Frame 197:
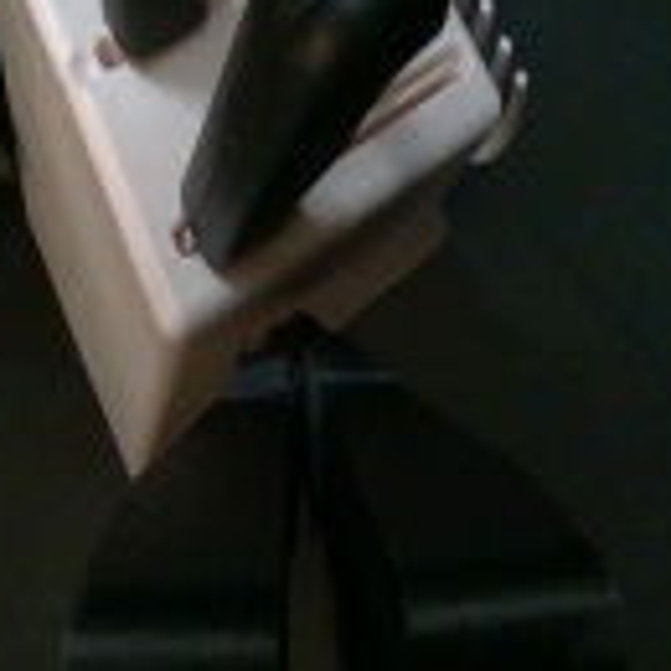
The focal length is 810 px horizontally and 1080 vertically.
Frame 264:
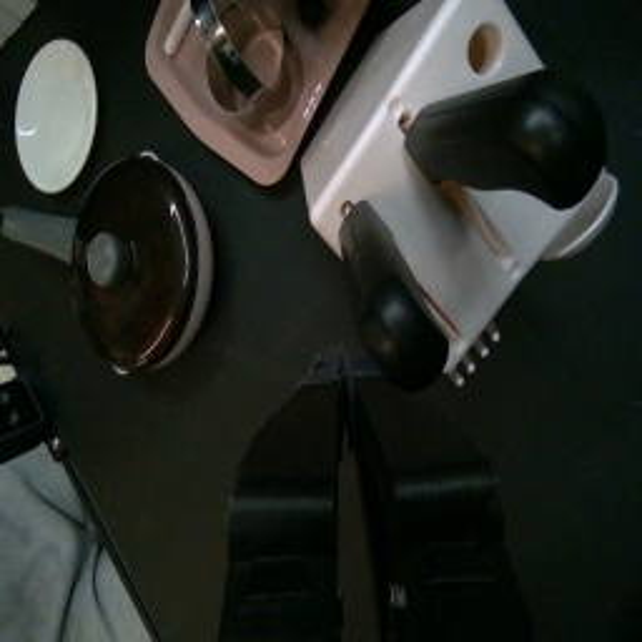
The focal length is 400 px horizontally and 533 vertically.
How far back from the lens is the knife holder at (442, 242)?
11.9 cm
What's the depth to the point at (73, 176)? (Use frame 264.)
31.9 cm
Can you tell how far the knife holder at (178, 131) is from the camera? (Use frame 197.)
11.7 cm
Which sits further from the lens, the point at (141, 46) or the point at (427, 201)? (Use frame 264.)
the point at (141, 46)
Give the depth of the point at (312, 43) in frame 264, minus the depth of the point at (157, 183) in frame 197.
13.3 cm
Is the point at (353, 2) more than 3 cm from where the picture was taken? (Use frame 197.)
yes
